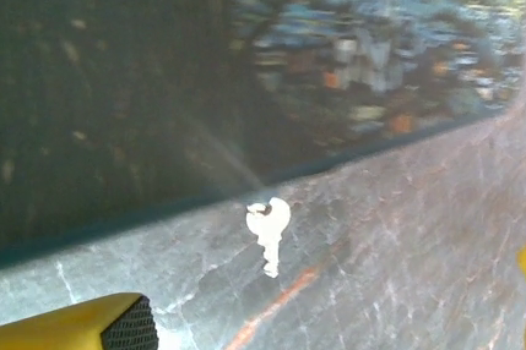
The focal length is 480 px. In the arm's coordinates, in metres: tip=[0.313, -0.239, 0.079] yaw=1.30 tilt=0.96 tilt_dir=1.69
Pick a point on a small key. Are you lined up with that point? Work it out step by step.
Small key: at (266, 219)
Spot straight below the gripper: (148, 244)
Offset right in the picture ≈ 0.044 m
Offset up in the picture ≈ -0.003 m
Picture right, in the arm's axes = (cos(yaw), sin(yaw)) = (cos(1.30), sin(1.30)) = (0.267, 0.964)
Picture up, in the arm's axes = (-sin(yaw), cos(yaw)) = (-0.964, 0.267)
Move = offset right × picture right + offset up × picture up = 0.044 × (0.267, 0.964) + (-0.003) × (-0.964, 0.267) = (0.015, 0.042) m
Target = tip + move = (0.313, -0.239) + (0.015, 0.042) = (0.328, -0.197) m
Distance to move = √(0.015² + 0.042²) = 0.045 m
Lined up (within 0.02 m)? 0.045 ≥ 0.02, so no
